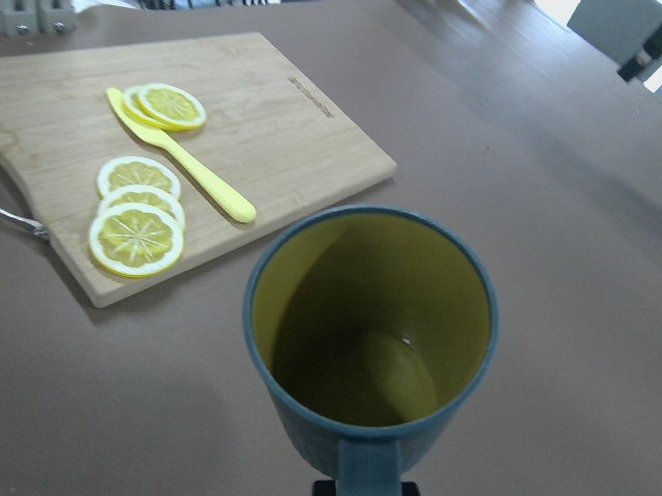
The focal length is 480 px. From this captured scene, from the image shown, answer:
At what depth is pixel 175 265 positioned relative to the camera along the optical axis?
33.3cm

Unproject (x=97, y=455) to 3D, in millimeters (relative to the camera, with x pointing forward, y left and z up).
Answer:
(260, 126, -111)

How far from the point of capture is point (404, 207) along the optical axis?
499mm

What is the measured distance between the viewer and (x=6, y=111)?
0.359 m

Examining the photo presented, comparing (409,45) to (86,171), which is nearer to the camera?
(86,171)

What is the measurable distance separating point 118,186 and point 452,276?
0.273 metres

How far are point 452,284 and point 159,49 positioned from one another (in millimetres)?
437

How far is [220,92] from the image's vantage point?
1.555ft

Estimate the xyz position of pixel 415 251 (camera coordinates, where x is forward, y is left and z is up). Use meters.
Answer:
(0.173, -0.030, 0.000)

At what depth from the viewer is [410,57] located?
2.423ft

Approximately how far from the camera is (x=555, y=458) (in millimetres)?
374

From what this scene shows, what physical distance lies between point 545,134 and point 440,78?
189 mm

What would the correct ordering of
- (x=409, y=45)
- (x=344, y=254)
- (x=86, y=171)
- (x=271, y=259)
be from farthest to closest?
1. (x=409, y=45)
2. (x=86, y=171)
3. (x=344, y=254)
4. (x=271, y=259)

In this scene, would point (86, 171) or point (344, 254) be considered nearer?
point (344, 254)

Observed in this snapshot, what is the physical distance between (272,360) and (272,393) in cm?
4.6

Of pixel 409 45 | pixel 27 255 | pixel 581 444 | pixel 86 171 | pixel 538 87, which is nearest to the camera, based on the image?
pixel 27 255

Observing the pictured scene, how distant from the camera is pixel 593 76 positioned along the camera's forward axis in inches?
40.96

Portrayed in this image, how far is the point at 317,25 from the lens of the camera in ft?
2.230

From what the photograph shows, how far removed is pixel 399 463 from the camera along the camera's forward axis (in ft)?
0.410

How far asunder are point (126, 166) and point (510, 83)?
0.694 metres

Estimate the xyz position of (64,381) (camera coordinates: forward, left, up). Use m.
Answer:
(0.275, 0.153, -0.075)

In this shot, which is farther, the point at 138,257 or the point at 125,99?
the point at 125,99

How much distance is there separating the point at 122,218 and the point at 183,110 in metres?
0.140
